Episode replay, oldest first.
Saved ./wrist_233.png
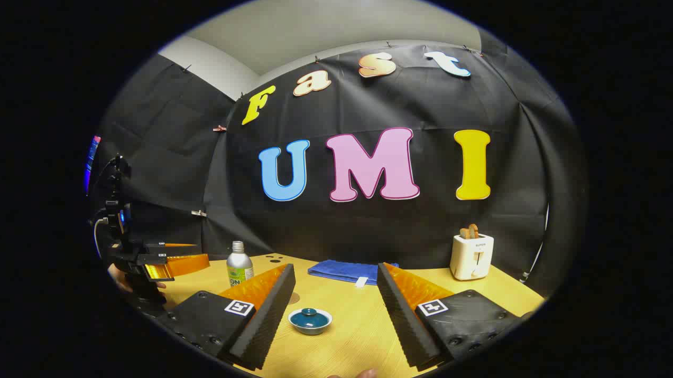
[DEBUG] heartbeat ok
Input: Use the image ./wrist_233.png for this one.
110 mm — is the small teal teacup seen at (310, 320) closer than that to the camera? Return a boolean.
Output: False
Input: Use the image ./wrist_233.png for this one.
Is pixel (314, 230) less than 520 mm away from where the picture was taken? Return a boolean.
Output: False
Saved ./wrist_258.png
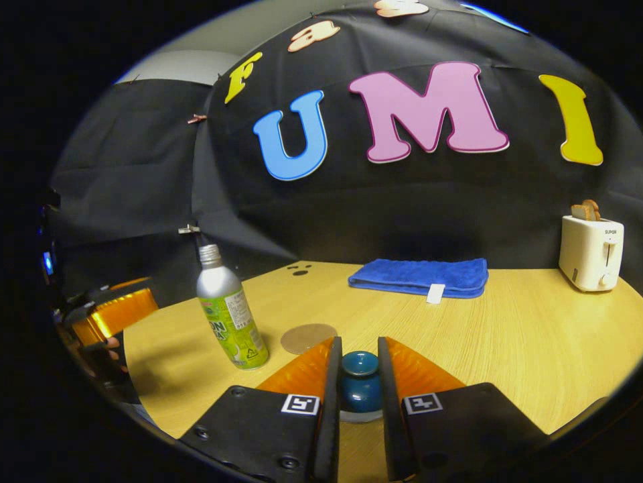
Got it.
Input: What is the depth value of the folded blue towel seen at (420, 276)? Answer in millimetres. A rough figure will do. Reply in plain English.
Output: Seen from the camera, the folded blue towel seen at (420, 276) lies at a depth of 486 mm.
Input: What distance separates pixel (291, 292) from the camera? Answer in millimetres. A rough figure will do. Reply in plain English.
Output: In camera coordinates, pixel (291, 292) has a depth of 593 mm.
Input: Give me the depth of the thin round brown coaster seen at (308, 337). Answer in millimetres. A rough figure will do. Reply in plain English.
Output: From the viewpoint of this photo, the thin round brown coaster seen at (308, 337) is 342 mm away.
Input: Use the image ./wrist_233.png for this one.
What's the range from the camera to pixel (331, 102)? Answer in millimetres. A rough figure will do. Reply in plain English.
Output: Looking through the camera, pixel (331, 102) is about 850 mm away.
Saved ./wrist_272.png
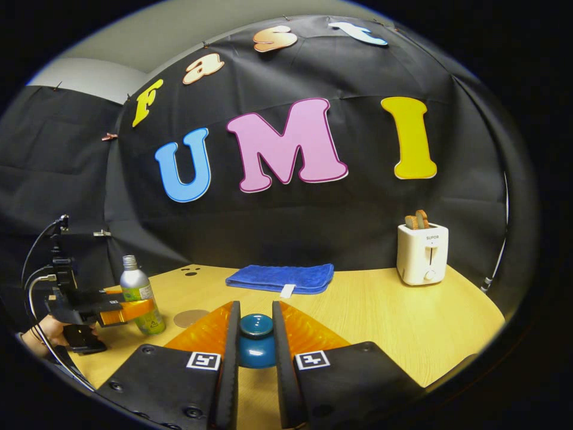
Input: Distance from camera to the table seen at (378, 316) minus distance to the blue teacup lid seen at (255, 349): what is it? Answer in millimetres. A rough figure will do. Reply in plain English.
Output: The range offset of the table seen at (378, 316) beyond the blue teacup lid seen at (255, 349) is 236 mm.
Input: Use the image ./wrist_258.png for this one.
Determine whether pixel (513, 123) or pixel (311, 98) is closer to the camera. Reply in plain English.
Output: Of pixel (513, 123) and pixel (311, 98), the camera is closer to pixel (513, 123).
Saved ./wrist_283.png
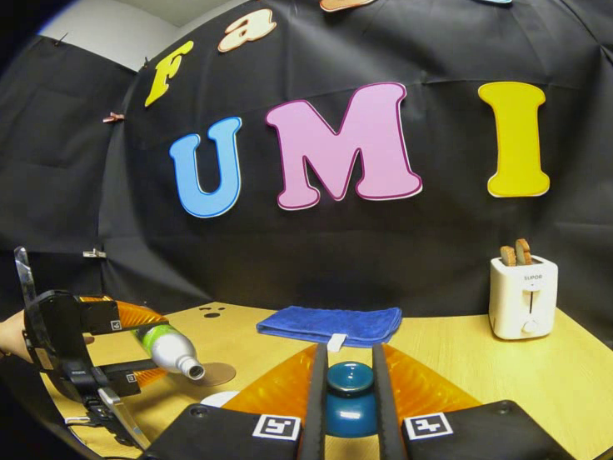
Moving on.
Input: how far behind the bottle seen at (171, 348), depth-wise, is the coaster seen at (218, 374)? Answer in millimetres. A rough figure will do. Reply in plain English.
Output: The additional distance from the camera to the coaster seen at (218, 374), beyond the bottle seen at (171, 348), is 164 mm.
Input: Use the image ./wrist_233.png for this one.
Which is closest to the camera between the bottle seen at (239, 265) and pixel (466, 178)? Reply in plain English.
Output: Looking at the bottle seen at (239, 265) and pixel (466, 178), what sits nearer the lens is the bottle seen at (239, 265).
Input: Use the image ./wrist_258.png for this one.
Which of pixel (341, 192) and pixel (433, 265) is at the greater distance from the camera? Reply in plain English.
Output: Between pixel (341, 192) and pixel (433, 265), the more distant from the lens is pixel (341, 192).
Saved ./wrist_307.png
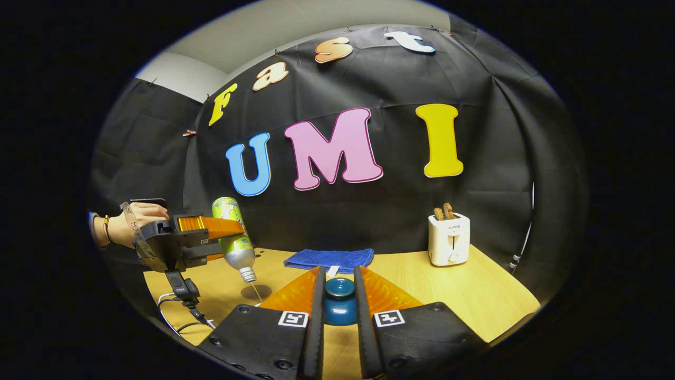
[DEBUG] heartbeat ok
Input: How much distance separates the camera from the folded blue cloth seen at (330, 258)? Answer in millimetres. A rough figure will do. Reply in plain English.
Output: Along the camera's viewing axis, the folded blue cloth seen at (330, 258) is 666 mm out.
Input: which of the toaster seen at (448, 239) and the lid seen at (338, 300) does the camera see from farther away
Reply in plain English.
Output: Out of the toaster seen at (448, 239) and the lid seen at (338, 300), the one further from the camera is the toaster.
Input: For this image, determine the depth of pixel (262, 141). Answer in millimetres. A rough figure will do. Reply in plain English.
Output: In this image, the depth of pixel (262, 141) is roughly 784 mm.
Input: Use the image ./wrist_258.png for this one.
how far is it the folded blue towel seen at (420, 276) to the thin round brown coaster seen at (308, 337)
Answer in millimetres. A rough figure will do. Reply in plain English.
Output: The segment joining the folded blue towel seen at (420, 276) and the thin round brown coaster seen at (308, 337) has a length of 322 mm.
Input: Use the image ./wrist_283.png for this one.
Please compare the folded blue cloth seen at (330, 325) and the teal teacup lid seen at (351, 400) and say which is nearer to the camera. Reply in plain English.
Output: When the folded blue cloth seen at (330, 325) and the teal teacup lid seen at (351, 400) are compared by distance to the camera, the closer is the teal teacup lid.
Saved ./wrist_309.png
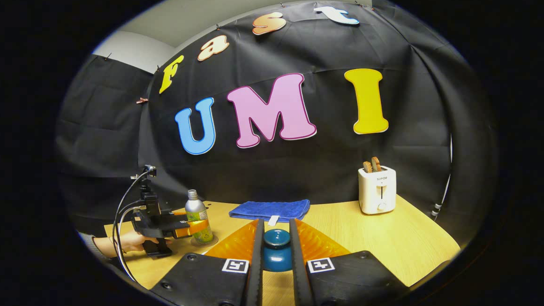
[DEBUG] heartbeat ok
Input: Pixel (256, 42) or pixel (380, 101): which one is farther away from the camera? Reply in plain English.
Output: Between pixel (256, 42) and pixel (380, 101), the greater distance from the camera belongs to pixel (256, 42).
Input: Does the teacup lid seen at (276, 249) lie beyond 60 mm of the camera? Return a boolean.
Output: True
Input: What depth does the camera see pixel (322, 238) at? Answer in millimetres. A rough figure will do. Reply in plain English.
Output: The distance between the camera and pixel (322, 238) comes out to 92 mm.
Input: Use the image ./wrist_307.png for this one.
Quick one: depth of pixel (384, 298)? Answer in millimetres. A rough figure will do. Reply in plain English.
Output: The picture puts pixel (384, 298) at a depth of 82 mm.
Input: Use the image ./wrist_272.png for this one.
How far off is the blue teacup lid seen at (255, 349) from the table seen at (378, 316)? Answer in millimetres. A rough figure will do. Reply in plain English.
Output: From the table seen at (378, 316) to the blue teacup lid seen at (255, 349) it is 358 mm.
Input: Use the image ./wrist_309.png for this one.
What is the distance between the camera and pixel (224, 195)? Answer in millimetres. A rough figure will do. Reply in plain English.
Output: The distance between the camera and pixel (224, 195) comes out to 842 mm.
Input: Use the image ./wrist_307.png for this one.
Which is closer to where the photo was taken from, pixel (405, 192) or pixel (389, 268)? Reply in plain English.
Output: Between pixel (405, 192) and pixel (389, 268), the lens is nearest to pixel (389, 268).
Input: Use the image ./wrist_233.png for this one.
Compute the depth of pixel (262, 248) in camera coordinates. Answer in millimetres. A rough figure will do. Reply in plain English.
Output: The camera is separated from pixel (262, 248) by 944 mm.
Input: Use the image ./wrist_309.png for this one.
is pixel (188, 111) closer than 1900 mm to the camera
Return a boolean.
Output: True
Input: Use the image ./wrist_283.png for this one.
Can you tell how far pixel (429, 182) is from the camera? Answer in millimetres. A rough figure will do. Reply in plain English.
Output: Seen from the camera, pixel (429, 182) lies at a depth of 555 mm.
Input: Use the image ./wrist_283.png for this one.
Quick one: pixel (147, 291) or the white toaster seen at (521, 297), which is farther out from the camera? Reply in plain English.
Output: Of the white toaster seen at (521, 297) and pixel (147, 291), the one with the larger depth is pixel (147, 291).
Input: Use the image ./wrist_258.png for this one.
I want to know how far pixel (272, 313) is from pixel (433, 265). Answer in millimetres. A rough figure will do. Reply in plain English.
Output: Pixel (433, 265) lies at a distance from pixel (272, 313) of about 449 mm.
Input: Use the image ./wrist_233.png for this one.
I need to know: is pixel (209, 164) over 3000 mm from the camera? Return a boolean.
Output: False
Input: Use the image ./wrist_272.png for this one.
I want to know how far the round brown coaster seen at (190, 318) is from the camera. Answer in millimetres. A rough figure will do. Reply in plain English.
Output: Along the camera's viewing axis, the round brown coaster seen at (190, 318) is 365 mm out.
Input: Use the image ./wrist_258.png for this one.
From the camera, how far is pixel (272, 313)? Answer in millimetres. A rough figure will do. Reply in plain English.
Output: Pixel (272, 313) sits 465 mm from the camera.
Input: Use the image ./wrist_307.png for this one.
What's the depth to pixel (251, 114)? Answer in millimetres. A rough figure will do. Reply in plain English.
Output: Measured from the camera, pixel (251, 114) is 815 mm away.
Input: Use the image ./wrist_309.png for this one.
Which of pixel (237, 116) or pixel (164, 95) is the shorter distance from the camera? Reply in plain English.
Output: Comparing how far pixel (237, 116) and pixel (164, 95) are from the camera, the nearer is pixel (237, 116).
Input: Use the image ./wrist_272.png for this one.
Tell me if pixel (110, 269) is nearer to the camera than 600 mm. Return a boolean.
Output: False
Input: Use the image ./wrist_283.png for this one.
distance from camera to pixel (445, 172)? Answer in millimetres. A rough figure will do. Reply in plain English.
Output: Measured from the camera, pixel (445, 172) is 534 mm away.
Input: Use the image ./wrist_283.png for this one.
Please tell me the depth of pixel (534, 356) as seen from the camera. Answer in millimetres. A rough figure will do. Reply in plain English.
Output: From where the picture was taken, pixel (534, 356) is about 278 mm away.
